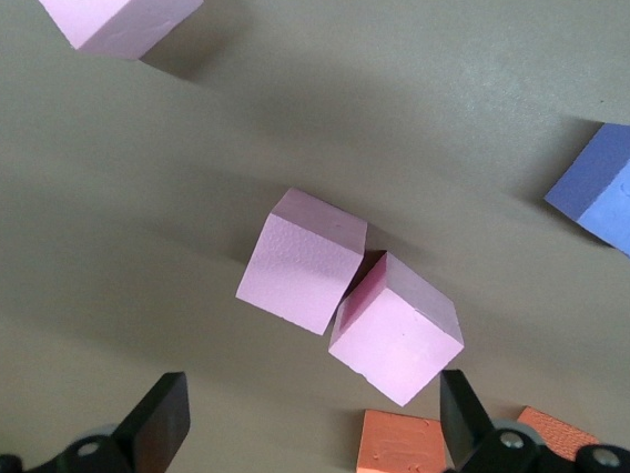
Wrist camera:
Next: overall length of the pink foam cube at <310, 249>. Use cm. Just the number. 8.2
